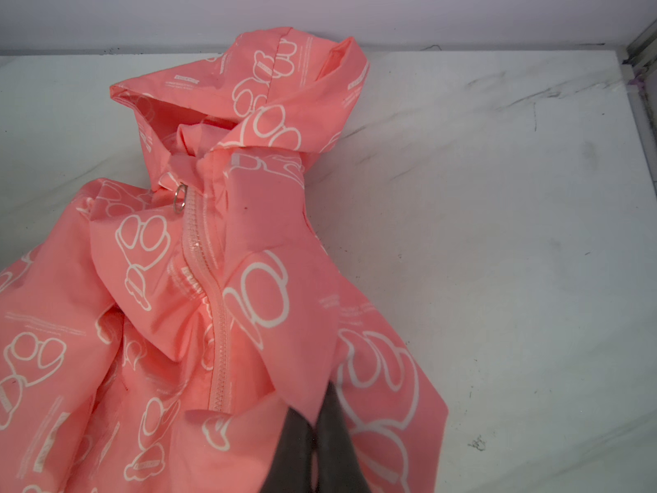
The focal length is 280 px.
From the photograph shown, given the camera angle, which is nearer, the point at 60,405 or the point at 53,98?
the point at 60,405

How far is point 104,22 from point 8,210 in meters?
0.261

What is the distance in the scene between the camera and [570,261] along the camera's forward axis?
0.946 ft

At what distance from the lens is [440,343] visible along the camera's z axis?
269mm

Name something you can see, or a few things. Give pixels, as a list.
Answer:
- zipper (205, 273)
- small metal pull ring (180, 200)

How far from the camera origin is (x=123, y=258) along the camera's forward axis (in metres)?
0.177

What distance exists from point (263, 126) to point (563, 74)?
1.263 feet

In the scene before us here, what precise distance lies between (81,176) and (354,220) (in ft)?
1.090

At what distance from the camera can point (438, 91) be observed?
1.127 feet

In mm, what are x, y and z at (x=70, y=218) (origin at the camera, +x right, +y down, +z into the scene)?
(-189, -19, 190)

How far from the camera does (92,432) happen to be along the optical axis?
0.196 metres

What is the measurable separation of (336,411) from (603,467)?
30.6 centimetres

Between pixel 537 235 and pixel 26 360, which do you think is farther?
pixel 537 235

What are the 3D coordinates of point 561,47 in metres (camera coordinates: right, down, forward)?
(0.296, -0.237, 0.368)

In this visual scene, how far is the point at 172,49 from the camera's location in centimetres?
37.3

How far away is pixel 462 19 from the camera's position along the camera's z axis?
1.179ft

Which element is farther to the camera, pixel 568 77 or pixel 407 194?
pixel 568 77

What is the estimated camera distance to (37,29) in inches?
14.25
